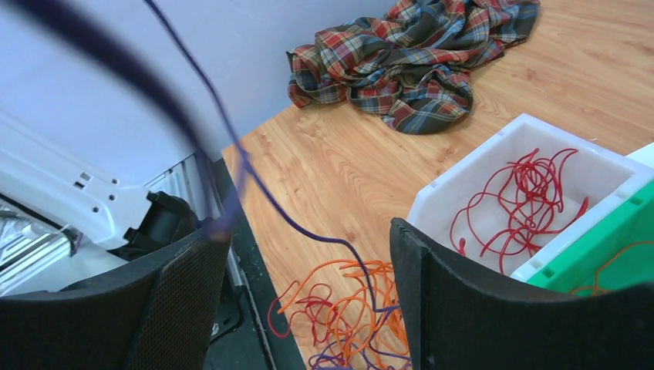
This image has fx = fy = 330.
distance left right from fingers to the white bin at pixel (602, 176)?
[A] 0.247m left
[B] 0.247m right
[B] 0.247m right
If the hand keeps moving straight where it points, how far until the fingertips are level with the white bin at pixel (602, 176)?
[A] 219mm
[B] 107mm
[B] 107mm
